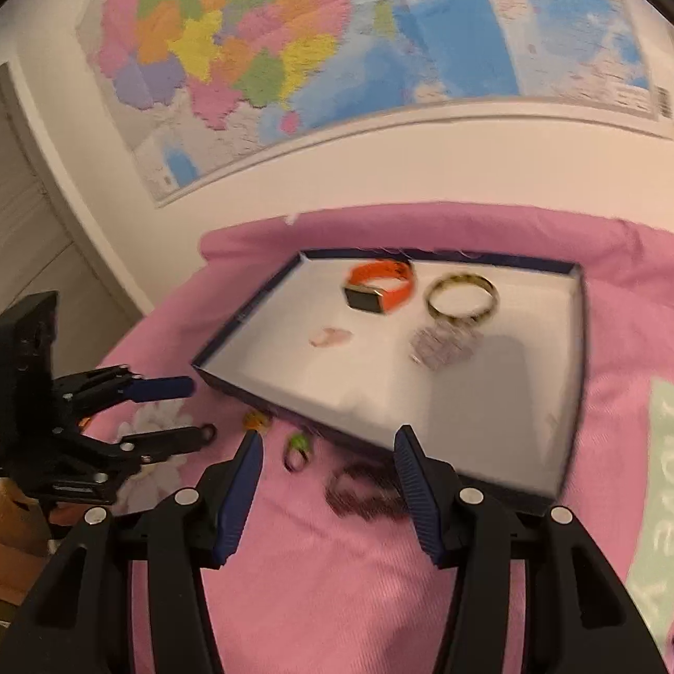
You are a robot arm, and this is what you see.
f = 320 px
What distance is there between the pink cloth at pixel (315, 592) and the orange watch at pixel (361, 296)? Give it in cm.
22.8
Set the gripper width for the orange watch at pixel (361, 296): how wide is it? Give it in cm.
6.3
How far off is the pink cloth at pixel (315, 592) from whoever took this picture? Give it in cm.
13.9
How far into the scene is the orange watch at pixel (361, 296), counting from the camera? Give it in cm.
27.4
